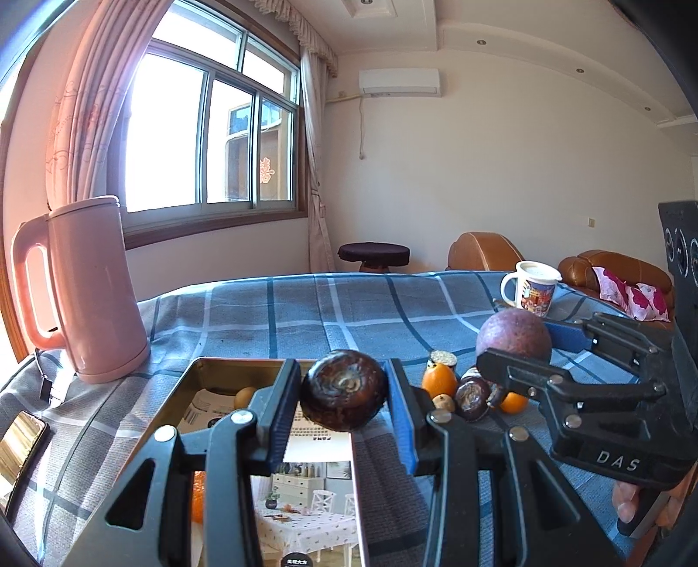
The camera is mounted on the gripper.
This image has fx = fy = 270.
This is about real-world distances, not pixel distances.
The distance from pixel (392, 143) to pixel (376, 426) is 2.57 m.
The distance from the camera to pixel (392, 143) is 2.20 m.
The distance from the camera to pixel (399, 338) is 0.37 m.
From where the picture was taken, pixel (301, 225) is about 2.29 m away.
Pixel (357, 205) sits 2.49 m from the camera.
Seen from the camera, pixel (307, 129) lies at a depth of 1.98 m.
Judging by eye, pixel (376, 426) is 0.21 m from the camera.
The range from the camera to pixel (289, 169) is 2.11 m.
